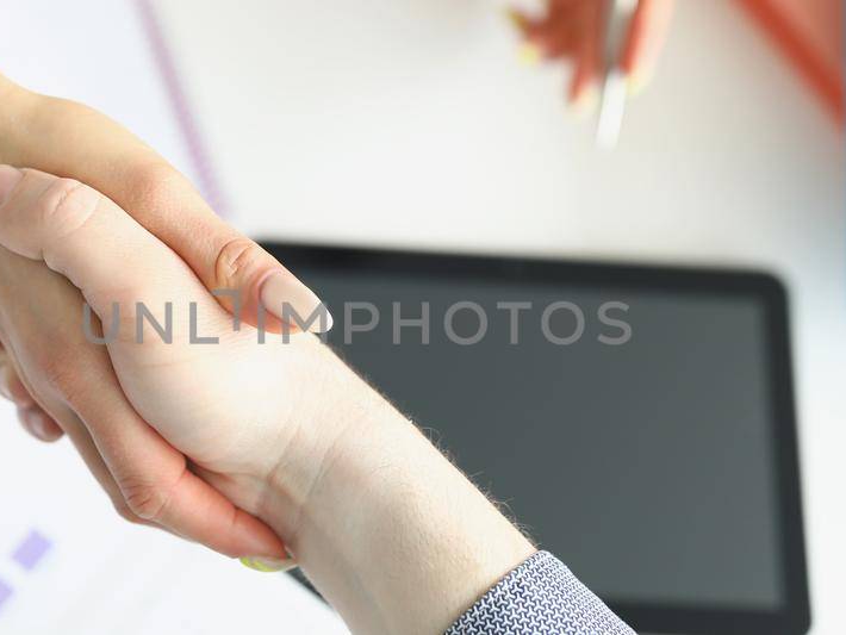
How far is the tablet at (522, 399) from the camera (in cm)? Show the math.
Opposite edges: (266, 249), (779, 280)
Physical size ~ 31.5 cm
Size in pixels = sqrt((779 - 266)**2 + (280 - 249)**2) = 514 px
Focal length ~ 1230 px
Distance from the camera = focal length * physical size / size in pixels = 1230 * 31.5 / 514 = 75.4 cm
